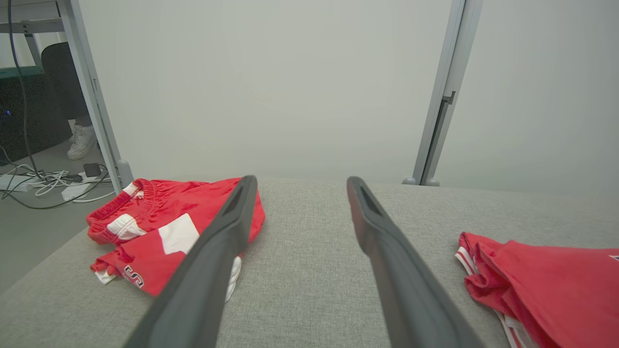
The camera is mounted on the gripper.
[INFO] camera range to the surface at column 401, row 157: 709 mm.
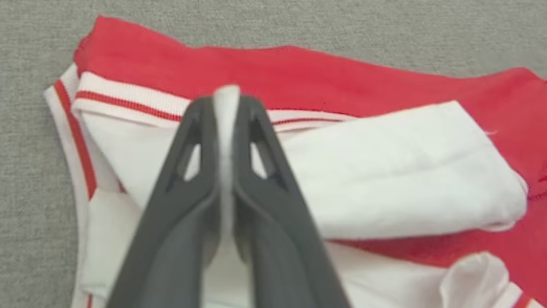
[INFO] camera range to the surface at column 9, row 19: 221 mm.
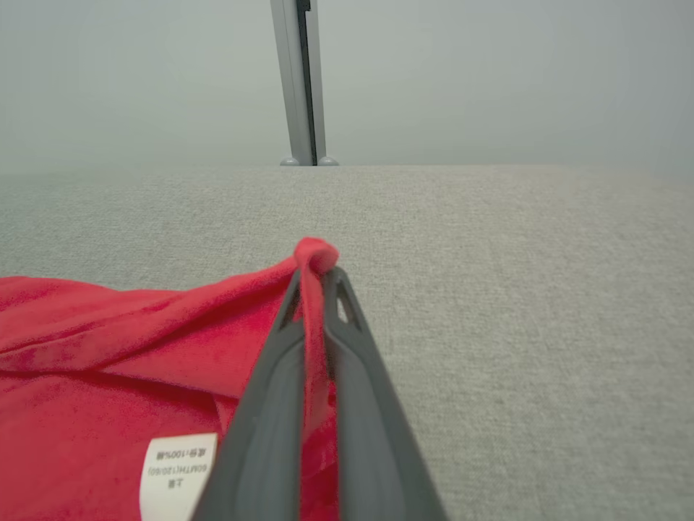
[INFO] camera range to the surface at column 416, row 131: 586 mm.
